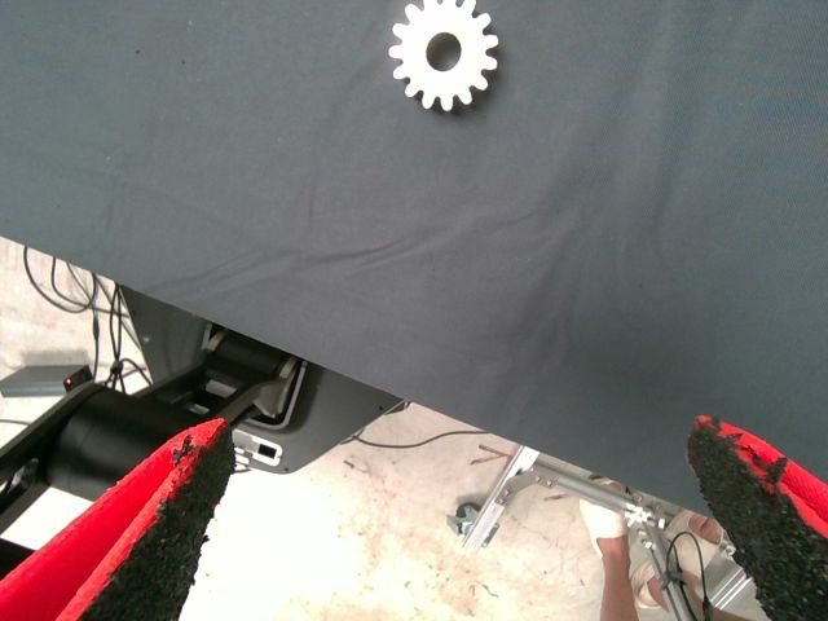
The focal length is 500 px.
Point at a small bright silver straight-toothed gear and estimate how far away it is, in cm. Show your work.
Position in the image: (437, 18)
Opposite edges: (390, 55), (488, 55)
Apparent span = 488 - 390 = 98 px
Physical span ≈ 4.6 cm
Distance = focal length × physical span / apparent span = 500 × 4.6 / 98 = 23.5 cm
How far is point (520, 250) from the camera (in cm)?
28.4
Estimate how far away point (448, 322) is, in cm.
30.0
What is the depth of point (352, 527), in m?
1.393
